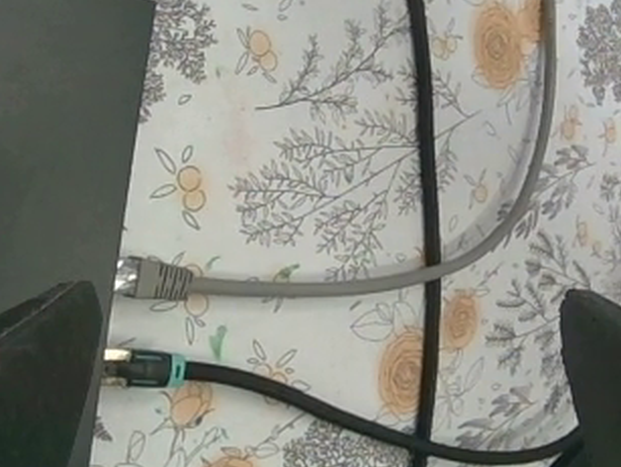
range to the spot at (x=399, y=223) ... 36 centimeters
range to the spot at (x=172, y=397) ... 29 centimeters
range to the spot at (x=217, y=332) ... 30 centimeters
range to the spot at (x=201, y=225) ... 29 centimeters
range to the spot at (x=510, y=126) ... 41 centimeters
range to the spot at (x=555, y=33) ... 43 centimeters
